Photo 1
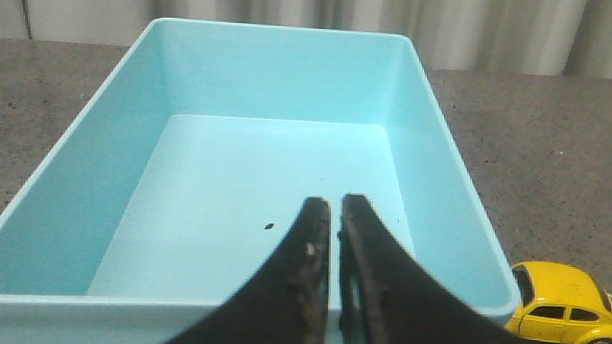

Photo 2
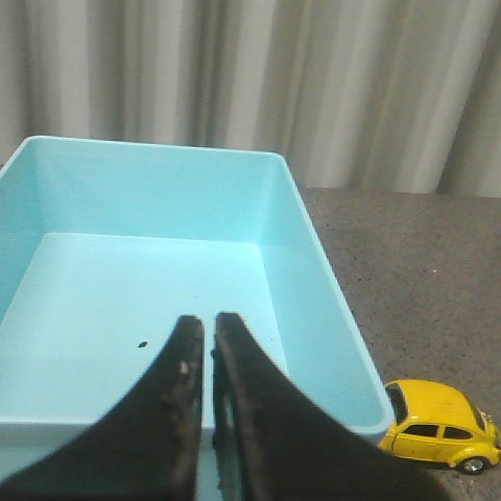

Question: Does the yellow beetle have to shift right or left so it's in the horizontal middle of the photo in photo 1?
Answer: Left

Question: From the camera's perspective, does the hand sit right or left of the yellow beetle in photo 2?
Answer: Left

